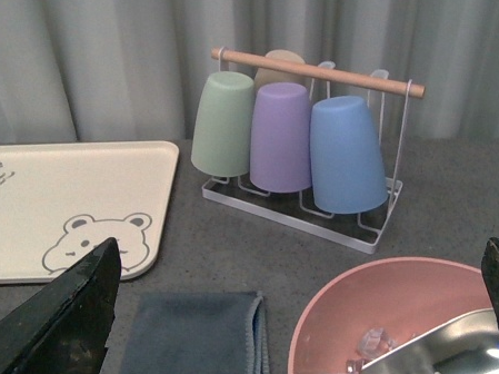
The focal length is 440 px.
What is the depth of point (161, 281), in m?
0.458
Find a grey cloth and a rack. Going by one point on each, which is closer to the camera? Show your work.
Grey cloth: pixel (195, 351), depth ≈ 37.5 cm
Rack: pixel (317, 72), depth ≈ 48.1 cm
Compare the depths: 37.5 < 48.1
Closer: grey cloth
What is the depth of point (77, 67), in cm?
65.3
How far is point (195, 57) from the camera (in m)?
0.666
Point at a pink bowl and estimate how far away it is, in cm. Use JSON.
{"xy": [345, 313], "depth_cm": 33.2}
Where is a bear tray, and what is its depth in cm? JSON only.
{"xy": [23, 205], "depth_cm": 57.4}
